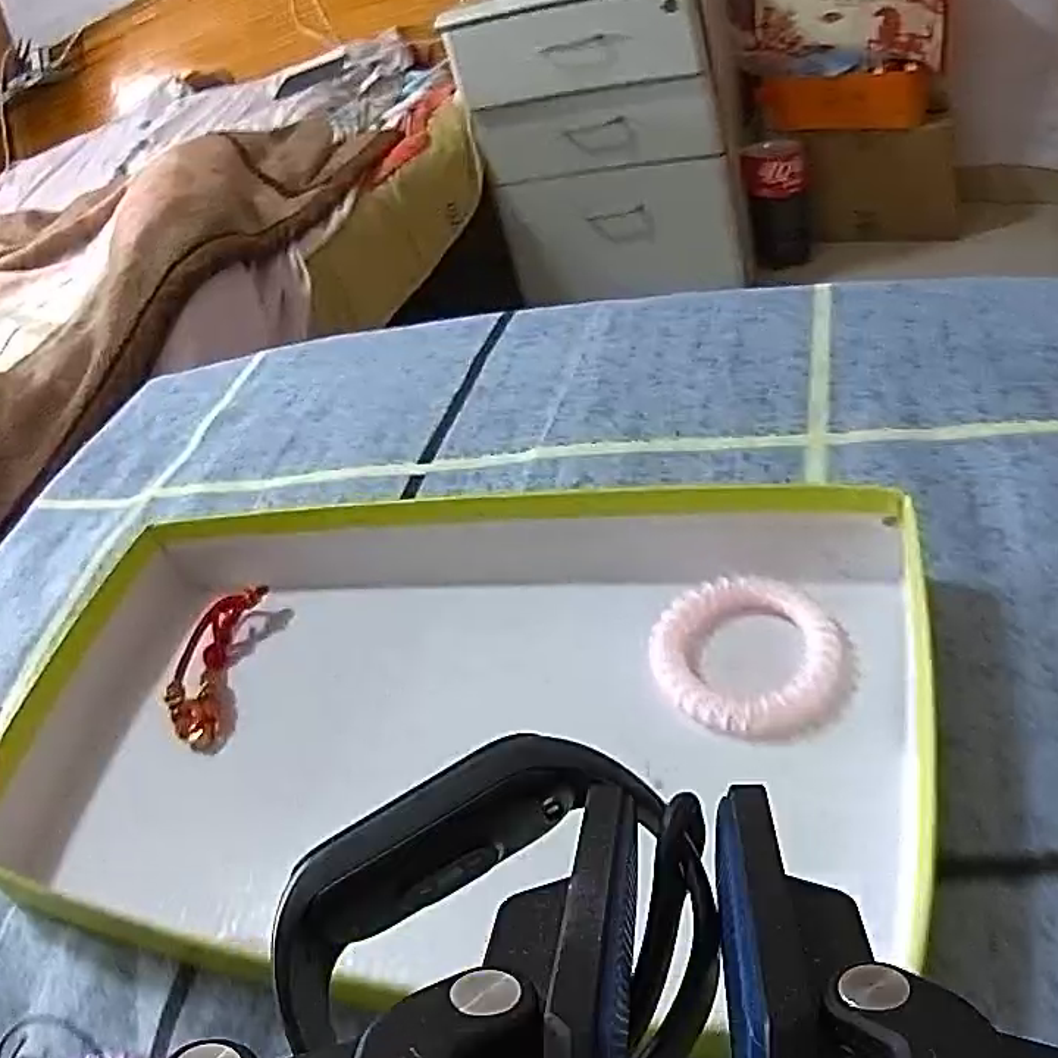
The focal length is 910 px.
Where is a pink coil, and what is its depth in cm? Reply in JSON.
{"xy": [807, 700], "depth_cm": 23.0}
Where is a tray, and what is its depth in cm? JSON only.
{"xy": [432, 626], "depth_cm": 28.1}
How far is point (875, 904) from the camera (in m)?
0.191
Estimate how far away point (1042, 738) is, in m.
0.213
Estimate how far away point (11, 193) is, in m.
1.539
